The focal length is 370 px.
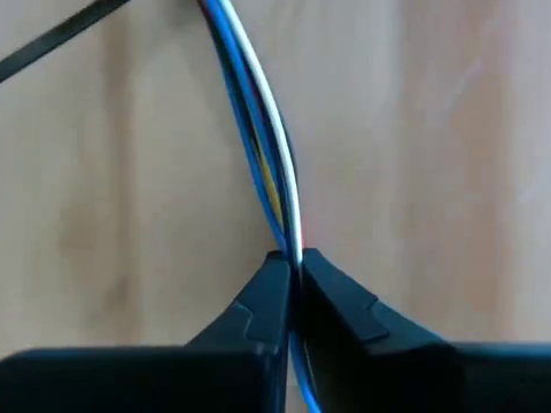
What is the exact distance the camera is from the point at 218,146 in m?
0.109

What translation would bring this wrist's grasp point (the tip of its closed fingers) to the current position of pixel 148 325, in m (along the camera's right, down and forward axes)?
(-0.047, 0.019, 0.007)

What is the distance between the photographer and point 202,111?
4.28 inches

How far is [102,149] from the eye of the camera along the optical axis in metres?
0.114

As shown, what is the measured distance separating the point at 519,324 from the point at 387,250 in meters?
0.040

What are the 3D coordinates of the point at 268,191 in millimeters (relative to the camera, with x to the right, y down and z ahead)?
(-2, -4, 107)

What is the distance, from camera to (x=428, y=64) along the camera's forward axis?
10.0 cm

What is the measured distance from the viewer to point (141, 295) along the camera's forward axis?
11.6 centimetres

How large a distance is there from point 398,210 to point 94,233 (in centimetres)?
9.3

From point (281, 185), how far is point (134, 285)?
5.7 cm

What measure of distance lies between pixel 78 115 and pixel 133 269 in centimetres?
5.1

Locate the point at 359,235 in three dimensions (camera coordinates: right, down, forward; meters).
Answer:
(0.024, 0.008, 0.106)

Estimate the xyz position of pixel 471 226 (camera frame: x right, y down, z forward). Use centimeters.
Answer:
(5.3, 0.5, 10.2)

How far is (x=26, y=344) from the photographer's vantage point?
0.404ft

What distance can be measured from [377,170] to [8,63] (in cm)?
11.8

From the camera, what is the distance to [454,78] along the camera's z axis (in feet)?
0.326

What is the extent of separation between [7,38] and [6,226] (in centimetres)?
6.1

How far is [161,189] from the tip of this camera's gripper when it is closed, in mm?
48

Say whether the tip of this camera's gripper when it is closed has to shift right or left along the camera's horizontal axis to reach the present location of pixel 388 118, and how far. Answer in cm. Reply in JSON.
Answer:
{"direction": "right", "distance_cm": 2.4}

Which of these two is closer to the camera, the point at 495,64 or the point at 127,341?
the point at 495,64

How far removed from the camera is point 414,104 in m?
0.101

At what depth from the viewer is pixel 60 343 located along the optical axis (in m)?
0.121

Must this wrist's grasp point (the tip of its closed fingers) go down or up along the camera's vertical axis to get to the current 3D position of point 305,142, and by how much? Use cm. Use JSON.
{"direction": "up", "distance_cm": 3.7}
